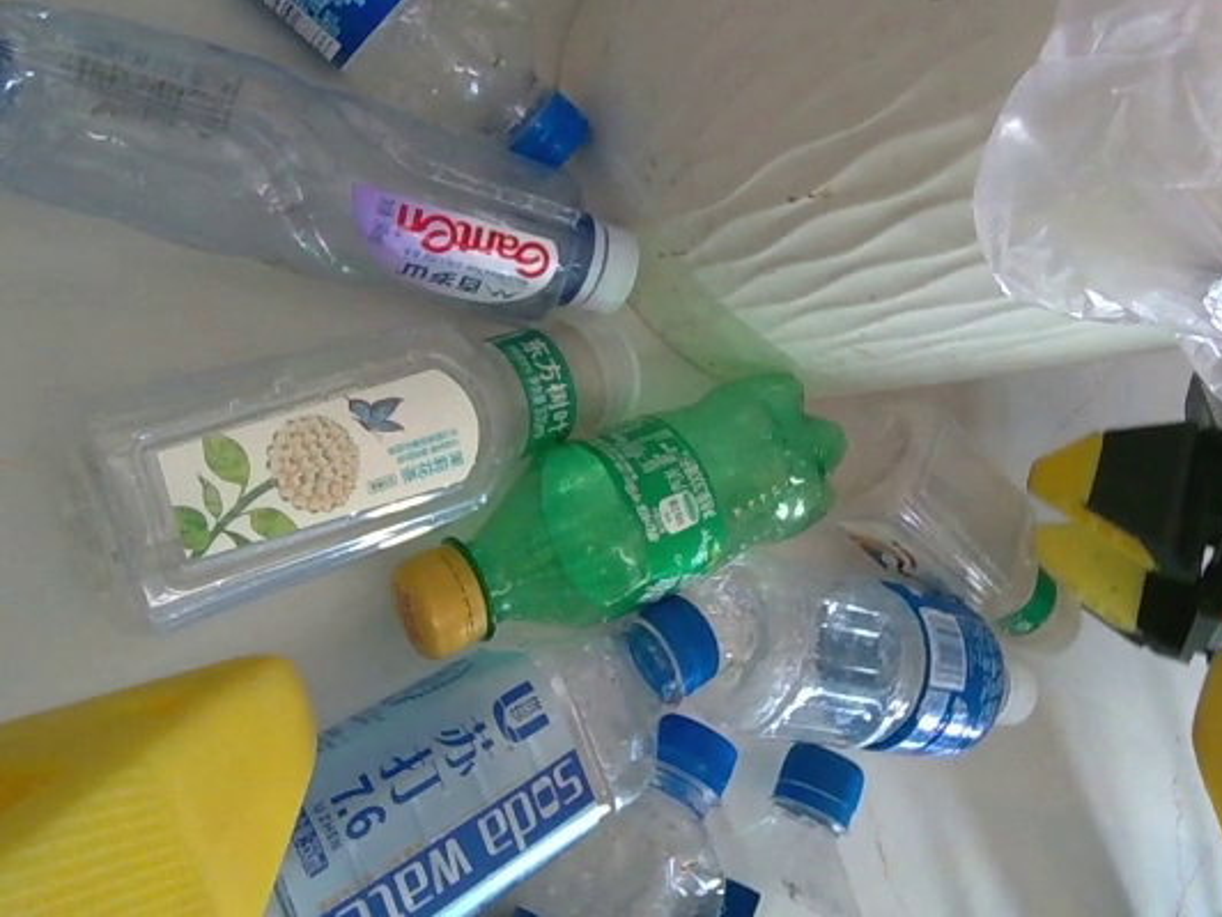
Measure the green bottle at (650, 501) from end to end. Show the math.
Physical size ≈ 15.9 cm
Endpoints: (402, 617), (825, 420)
Size in pixels = √((825 − 402)² + (617 − 420)²) = 467 px
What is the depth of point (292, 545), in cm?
21.7
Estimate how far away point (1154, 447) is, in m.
0.361
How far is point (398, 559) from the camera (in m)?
0.283
